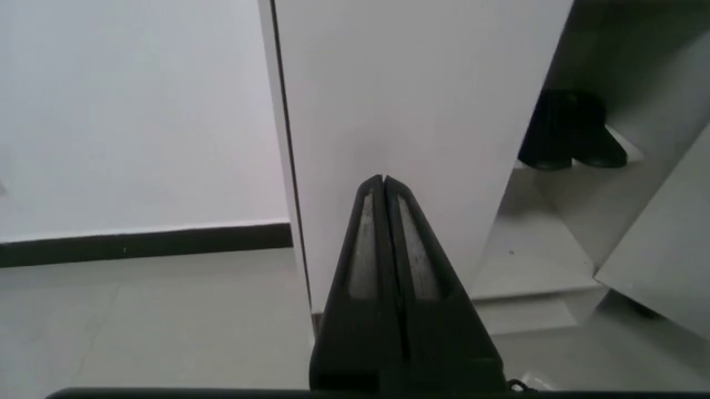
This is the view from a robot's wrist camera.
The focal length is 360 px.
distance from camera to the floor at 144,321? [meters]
Roughly 0.588 m.
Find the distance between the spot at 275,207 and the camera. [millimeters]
Roughly 640 mm.
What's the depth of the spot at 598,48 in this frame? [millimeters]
494 mm.
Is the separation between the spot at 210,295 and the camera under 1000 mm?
yes
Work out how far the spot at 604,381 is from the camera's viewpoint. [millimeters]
About 534 mm from the camera.
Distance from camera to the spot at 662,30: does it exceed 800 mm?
no
